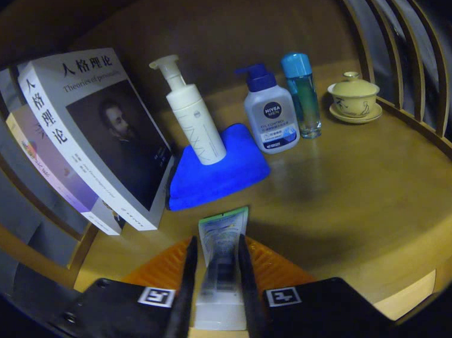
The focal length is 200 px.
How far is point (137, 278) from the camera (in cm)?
7.7
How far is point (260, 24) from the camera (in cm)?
22.6
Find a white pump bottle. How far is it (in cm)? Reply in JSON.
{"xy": [191, 112], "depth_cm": 22.7}
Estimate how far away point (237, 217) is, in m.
0.186
